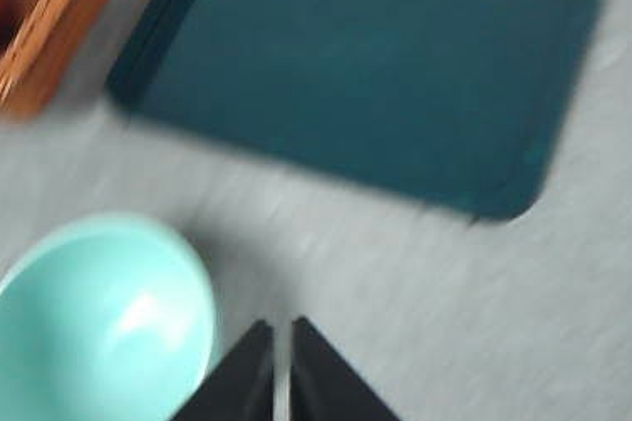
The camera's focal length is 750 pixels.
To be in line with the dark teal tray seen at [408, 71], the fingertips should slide three inches right.
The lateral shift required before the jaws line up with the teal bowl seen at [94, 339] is four inches left.
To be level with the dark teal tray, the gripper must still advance twelve inches.
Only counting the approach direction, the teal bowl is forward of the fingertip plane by nine inches.
